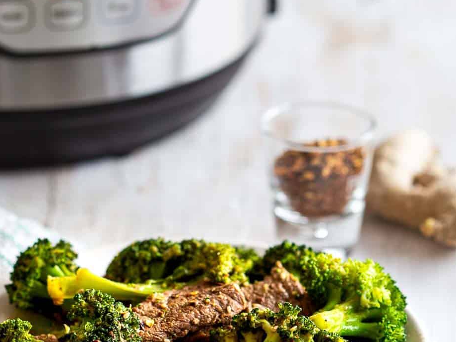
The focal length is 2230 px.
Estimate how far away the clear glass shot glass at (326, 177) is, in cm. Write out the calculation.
Edge pixels: (319, 101), (319, 250)
True size ≈ 9.2 cm
Size in pixels = 250 - 101 = 149 px
Distance from the camera = focal length × true size / size in pixels = 2230 × 9.2 / 149 = 137.7 cm
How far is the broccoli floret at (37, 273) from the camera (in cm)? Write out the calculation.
Edge pixels: (62, 240), (16, 307)
True size ≈ 4.5 cm
Size in pixels = √((62 - 16)² + (307 - 240)²) = 81 px
Distance from the camera = focal length × true size / size in pixels = 2230 × 4.5 / 81 = 123.9 cm
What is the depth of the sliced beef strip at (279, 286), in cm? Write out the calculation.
Edge pixels: (242, 289), (305, 289)
True size ≈ 3.5 cm
Size in pixels = 305 - 242 = 63 px
Distance from the camera = focal length × true size / size in pixels = 2230 × 3.5 / 63 = 123.9 cm
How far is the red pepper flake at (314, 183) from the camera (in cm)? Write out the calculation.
Edge pixels: (272, 170), (364, 170)
True size ≈ 5.6 cm
Size in pixels = 364 - 272 = 92 px
Distance from the camera = focal length × true size / size in pixels = 2230 × 5.6 / 92 = 135.7 cm
